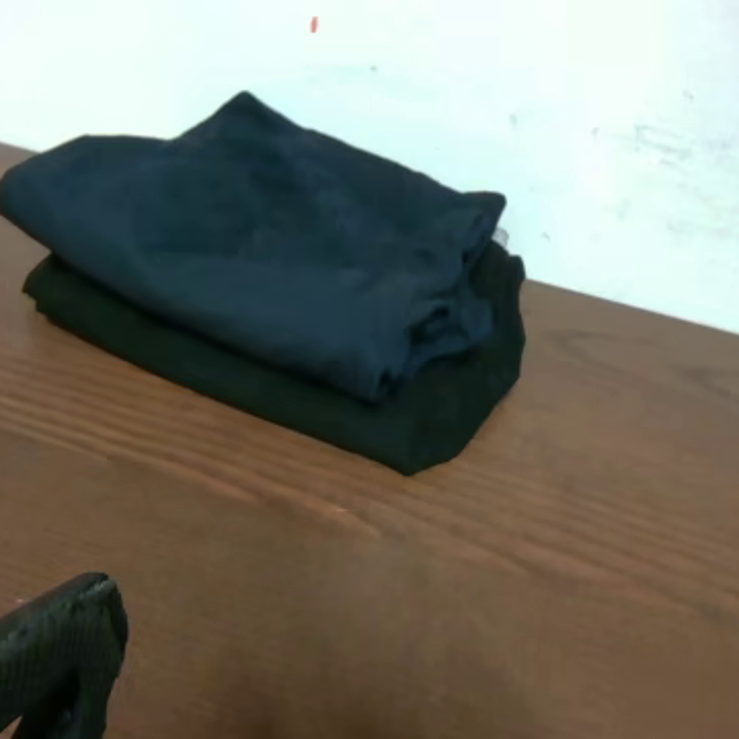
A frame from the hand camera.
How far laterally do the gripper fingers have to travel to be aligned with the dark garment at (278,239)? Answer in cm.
10.5 cm left

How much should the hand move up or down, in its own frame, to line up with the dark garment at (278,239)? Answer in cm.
4.2 cm down

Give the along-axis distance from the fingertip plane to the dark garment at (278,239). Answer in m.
0.355 m

